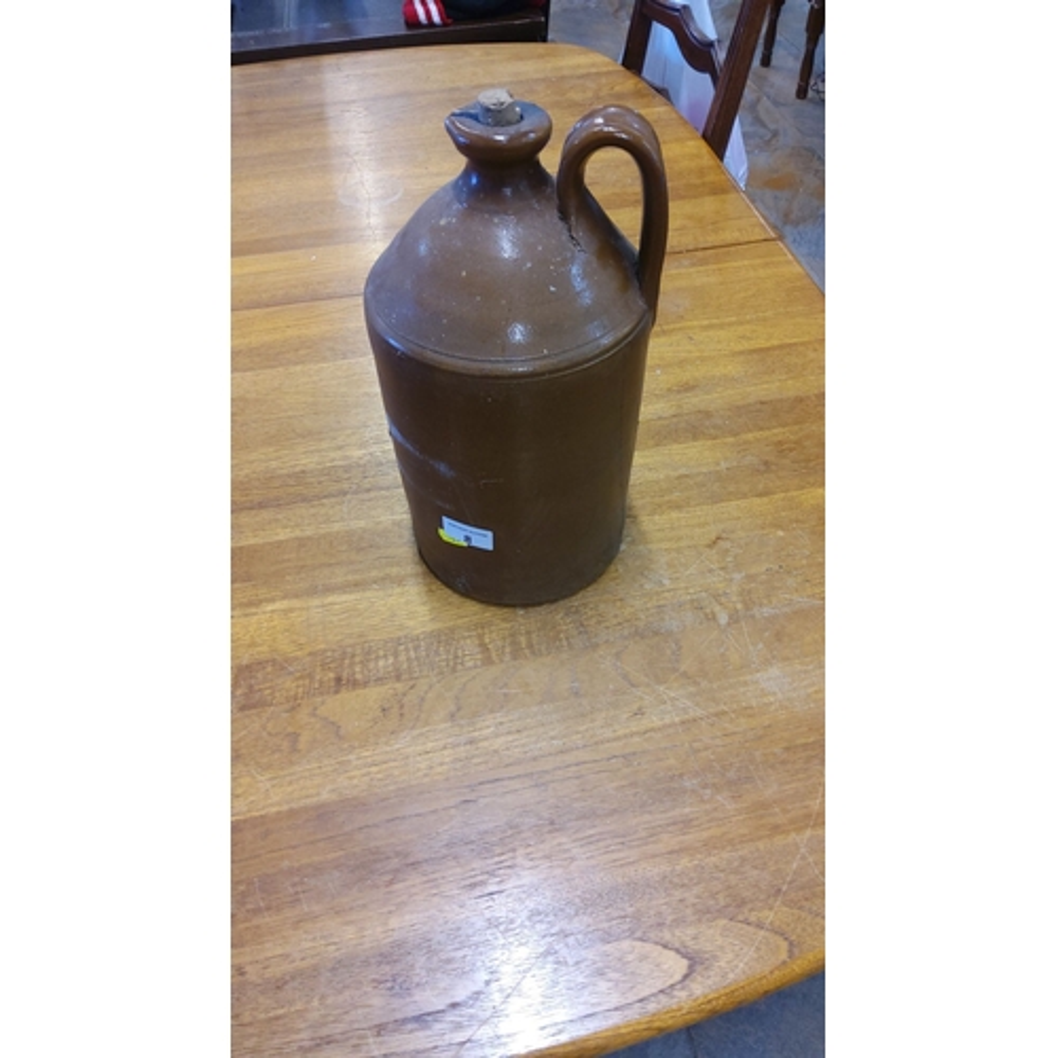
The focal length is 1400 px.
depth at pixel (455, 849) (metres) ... 0.953
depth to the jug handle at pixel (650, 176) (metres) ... 0.925
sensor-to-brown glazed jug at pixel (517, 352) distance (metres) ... 0.913
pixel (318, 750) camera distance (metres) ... 1.007
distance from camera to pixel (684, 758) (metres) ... 1.002
